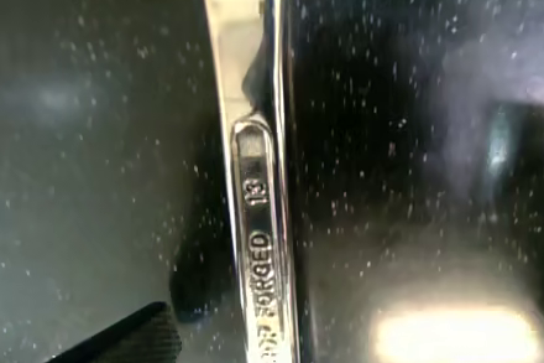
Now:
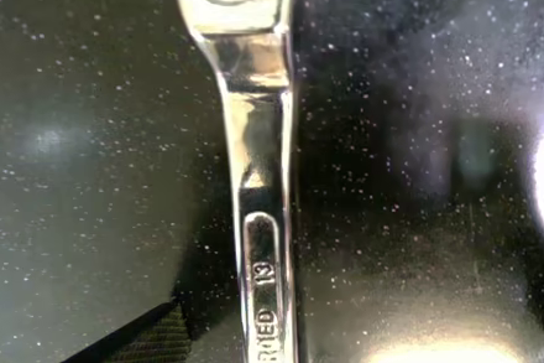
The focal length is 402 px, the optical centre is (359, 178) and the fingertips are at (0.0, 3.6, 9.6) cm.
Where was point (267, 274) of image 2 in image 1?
[260, 193]
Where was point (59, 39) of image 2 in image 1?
out of view
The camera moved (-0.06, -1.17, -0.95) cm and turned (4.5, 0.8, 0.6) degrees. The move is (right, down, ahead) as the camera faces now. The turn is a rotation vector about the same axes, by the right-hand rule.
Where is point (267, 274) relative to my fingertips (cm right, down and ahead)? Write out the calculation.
Match in image 1: (260, 193)
Lens distortion: small
Corrected for the turn = (260, 193) rotated by (-4.5, -0.8, -0.6) degrees = (254, 226)
Parallax in y = 226 - 274 = -48 px
Pixels from centre = 226 - 178 = 48 px
Depth = (focal length * move down - pixels from centre * move ahead) / parallax = (402 * (-1.17) - 48 * (-0.95)) / (-48) = (-470.34 - (-45.6)) / (-48) = -424.74 / (-48) = 8.8 cm
Right of the camera = (x - centre x) * depth / focal length = (267 - 359) * 8.8 / 402 = -2.0 cm
Down from the camera = (y - centre y) * depth / focal length = (274 - 178) * 8.8 / 402 = 2.1 cm
Offset = (right, down, depth) - fingertips = (-2.0, 2.1, 8.8) - (0.0, 3.6, 9.6) = (-2.0, -1.5, -0.8) cm
Is that point where the fingertips would close? maybe
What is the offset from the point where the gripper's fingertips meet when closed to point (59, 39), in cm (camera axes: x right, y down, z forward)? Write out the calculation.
Match in image 1: out of view, so can't triangulate
Depth ~ 7.9 cm
Right of the camera = (x - centre x) * depth / focal length = (59 - 359) * 7.9 / 402 = -5.9 cm
Down from the camera = (y - centre y) * depth / focal length = (39 - 178) * 7.9 / 402 = -2.7 cm
Offset = (right, down, depth) - fingertips = (-5.9, -2.7, 7.9) - (0.0, 3.6, 9.6) = (-5.9, -6.3, -1.7) cm
Is that point where the fingertips would close? no
